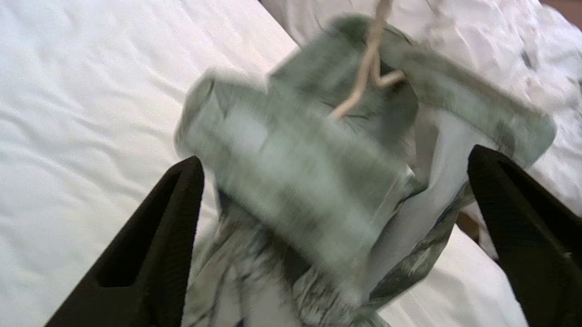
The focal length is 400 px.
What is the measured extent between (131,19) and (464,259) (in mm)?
616

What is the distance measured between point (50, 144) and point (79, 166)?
4.0 cm

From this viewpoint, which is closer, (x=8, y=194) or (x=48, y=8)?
(x=8, y=194)

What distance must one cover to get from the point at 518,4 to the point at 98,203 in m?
1.310

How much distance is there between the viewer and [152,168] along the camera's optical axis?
46.0 centimetres

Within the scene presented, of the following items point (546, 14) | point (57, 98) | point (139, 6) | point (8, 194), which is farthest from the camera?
point (546, 14)

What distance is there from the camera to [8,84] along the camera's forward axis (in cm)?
45.9

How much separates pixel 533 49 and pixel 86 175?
1.137 m

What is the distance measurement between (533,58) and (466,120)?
1062 mm

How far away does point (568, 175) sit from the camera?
875 mm

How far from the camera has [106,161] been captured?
446 mm

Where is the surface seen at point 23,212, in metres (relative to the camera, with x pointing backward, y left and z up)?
(-0.377, 0.257, -0.047)

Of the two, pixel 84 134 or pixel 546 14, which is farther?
pixel 546 14

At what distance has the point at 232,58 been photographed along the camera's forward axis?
64.3 centimetres

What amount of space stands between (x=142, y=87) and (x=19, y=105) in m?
0.139

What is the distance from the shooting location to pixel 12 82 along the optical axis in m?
0.463

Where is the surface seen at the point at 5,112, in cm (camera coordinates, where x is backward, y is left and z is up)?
(-43.6, 31.3, 5.5)

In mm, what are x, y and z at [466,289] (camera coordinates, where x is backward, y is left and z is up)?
(-515, -237, -171)

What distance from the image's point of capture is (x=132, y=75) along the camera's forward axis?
533mm

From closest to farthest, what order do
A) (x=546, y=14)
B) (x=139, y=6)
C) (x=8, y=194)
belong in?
1. (x=8, y=194)
2. (x=139, y=6)
3. (x=546, y=14)

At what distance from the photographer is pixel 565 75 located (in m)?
1.060

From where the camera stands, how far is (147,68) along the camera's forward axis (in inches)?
21.72

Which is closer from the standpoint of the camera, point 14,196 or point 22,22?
point 14,196
